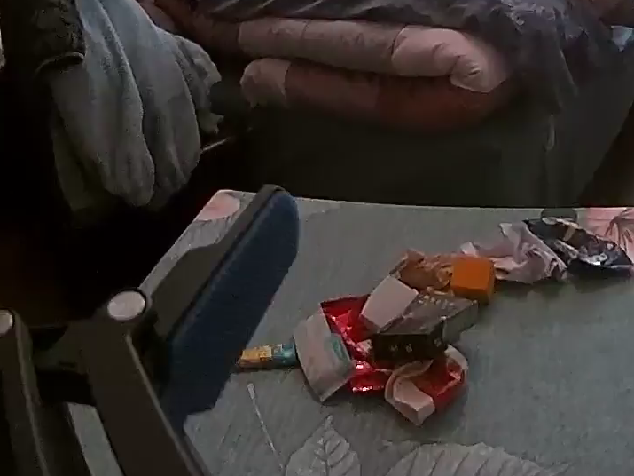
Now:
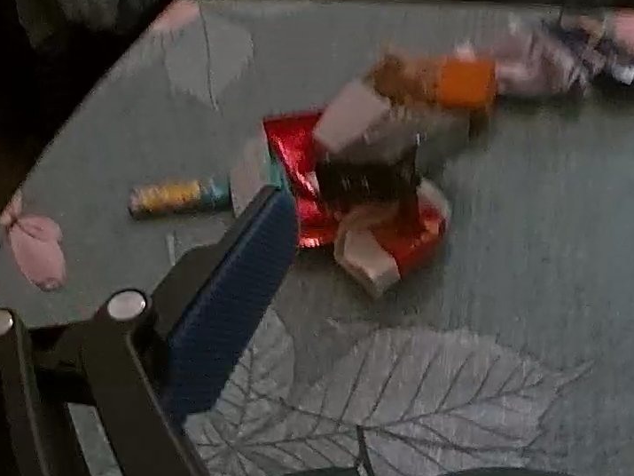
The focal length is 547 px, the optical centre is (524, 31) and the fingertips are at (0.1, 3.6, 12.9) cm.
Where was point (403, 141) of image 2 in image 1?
[433, 319]
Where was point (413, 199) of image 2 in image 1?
[442, 358]
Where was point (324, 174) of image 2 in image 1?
[377, 343]
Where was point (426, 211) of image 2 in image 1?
[451, 366]
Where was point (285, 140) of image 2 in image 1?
[338, 317]
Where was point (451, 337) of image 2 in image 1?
[472, 449]
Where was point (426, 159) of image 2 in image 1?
[449, 331]
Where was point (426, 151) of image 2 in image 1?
[449, 326]
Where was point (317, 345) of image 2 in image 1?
[376, 458]
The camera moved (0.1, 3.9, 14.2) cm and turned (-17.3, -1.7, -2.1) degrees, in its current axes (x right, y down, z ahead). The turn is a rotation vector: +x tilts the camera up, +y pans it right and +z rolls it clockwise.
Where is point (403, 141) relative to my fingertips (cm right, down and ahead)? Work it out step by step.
Same point in image 1: (433, 319)
Lens distortion: too large to triangulate
Depth by eye ≈ 28.9 cm
Right of the camera ≈ -6.6 cm
Down from the camera ≈ 5.9 cm
Offset = (right, down, depth) − fingertips = (-6.6, 5.9, 28.9) − (0.1, 3.6, 12.9) = (-6.7, 2.3, 16.0) cm
Is that point where the fingertips would close? no
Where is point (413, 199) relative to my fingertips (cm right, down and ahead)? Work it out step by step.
Same point in image 1: (442, 358)
Lens distortion: too large to triangulate
Depth by eye ≈ 28.4 cm
Right of the camera ≈ -6.0 cm
Down from the camera ≈ 9.1 cm
Offset = (right, down, depth) − fingertips = (-6.0, 9.1, 28.4) − (0.1, 3.6, 12.9) = (-6.1, 5.5, 15.5) cm
Is that point where the fingertips would close? no
